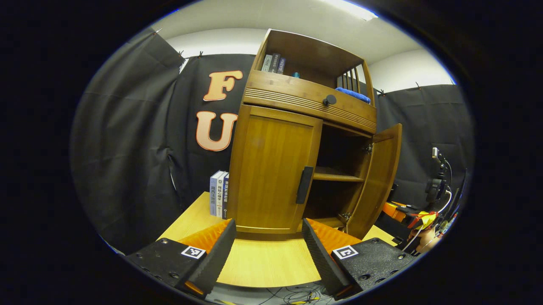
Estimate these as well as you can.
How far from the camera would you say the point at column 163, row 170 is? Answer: It's 767 mm away.
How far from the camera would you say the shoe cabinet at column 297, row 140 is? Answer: It's 427 mm away.
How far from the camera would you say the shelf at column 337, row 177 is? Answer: It's 499 mm away.
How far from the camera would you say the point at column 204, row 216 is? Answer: It's 586 mm away.
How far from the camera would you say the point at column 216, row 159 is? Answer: It's 943 mm away.
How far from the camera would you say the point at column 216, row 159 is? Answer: It's 944 mm away.
